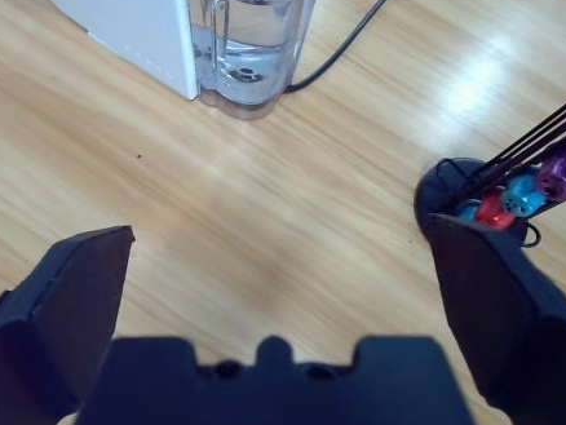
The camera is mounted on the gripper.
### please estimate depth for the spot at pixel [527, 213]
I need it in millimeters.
273 millimeters

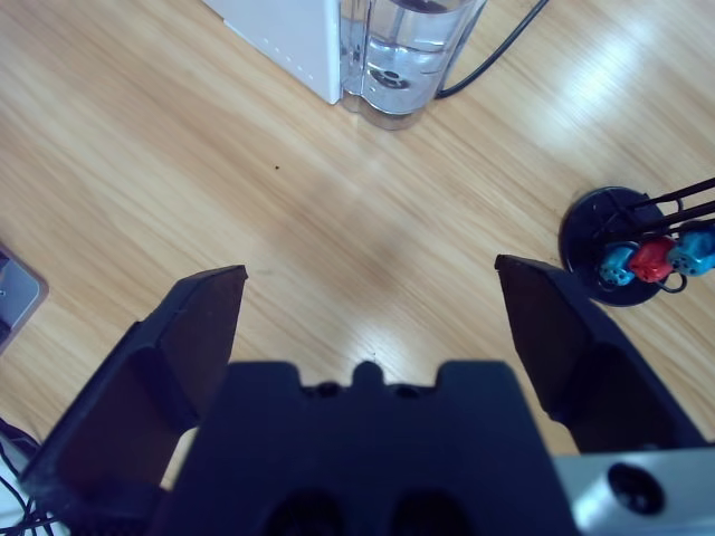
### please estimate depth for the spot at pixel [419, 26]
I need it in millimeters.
191 millimeters

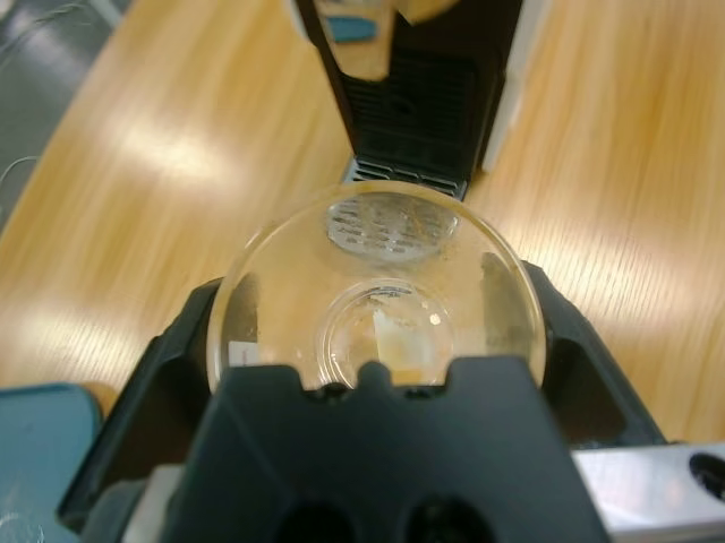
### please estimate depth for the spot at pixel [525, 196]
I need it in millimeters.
239 millimeters

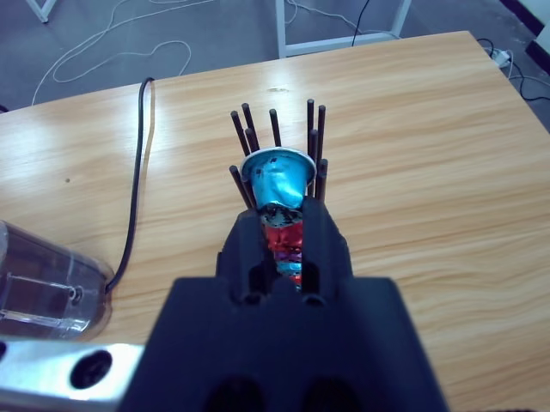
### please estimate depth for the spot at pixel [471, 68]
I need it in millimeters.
418 millimeters

